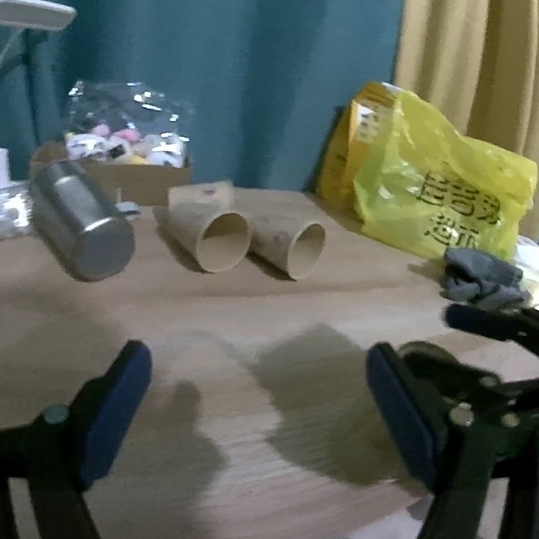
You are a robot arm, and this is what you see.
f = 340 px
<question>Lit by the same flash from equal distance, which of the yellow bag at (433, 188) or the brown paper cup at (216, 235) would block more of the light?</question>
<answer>The yellow bag.</answer>
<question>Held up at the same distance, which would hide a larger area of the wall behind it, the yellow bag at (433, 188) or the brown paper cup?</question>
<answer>The yellow bag.</answer>
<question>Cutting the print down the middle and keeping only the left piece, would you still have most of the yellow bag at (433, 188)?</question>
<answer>No.</answer>
